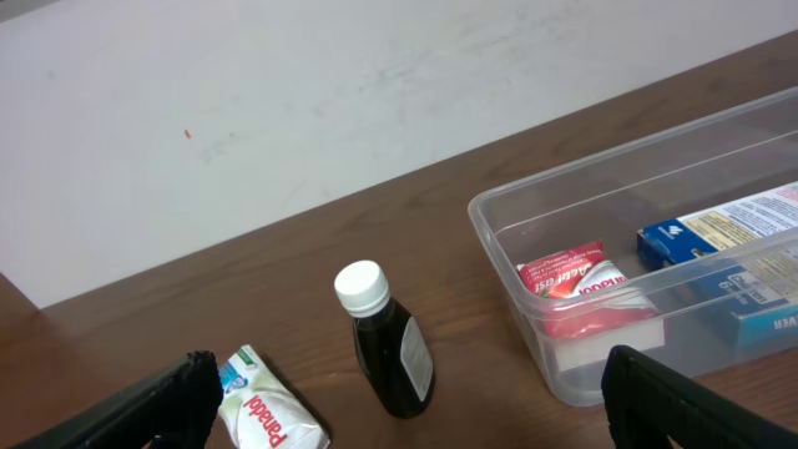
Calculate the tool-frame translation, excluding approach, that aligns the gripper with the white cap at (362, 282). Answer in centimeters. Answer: 2.3 left and 6.2 down
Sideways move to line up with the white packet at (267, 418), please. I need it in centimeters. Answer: 9.2 left
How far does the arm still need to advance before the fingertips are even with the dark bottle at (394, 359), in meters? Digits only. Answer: 0.119
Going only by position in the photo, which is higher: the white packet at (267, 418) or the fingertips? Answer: The fingertips.
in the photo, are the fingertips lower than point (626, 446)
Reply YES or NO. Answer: NO.
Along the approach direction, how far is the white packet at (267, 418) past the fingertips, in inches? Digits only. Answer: 4.7
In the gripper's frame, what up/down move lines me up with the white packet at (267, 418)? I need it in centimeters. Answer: 16.8 down
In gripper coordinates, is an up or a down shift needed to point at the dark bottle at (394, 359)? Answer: down
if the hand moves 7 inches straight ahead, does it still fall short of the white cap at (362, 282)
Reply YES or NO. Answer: NO.
